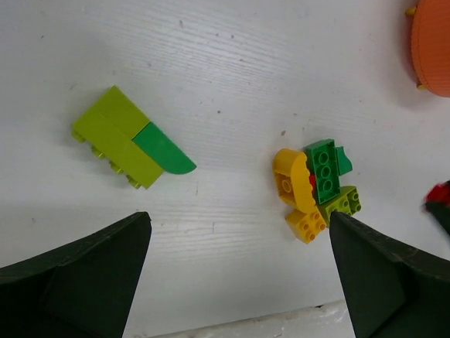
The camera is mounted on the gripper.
(1) If I slice the image with a vertical cut through the gripper, which piece, right or left, would not contain the green brick at (110, 144)?
Solution: right
(2) If the robot grabbed at the view's centre and missed the green lego at (151, 140), which way should the next attempt move, right or left?
Solution: left
(3) One statement says the green lego at (151, 140) is right of the image centre; another says it is left. Which should be accepted, the first or the second?
Solution: the second
(4) Sliding the camera sideways to centre the green brick at (110, 144), which way should it move, left or right?
Solution: left
